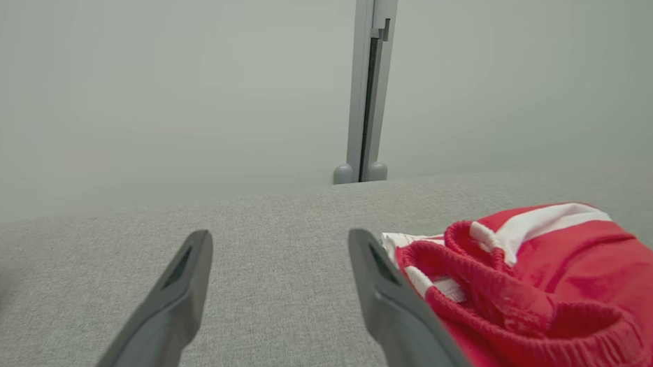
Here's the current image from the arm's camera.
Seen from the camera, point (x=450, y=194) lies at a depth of 37cm.
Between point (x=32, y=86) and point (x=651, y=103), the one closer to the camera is point (x=32, y=86).
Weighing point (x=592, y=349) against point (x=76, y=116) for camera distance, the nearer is point (x=592, y=349).
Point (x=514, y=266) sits 20cm from the camera.
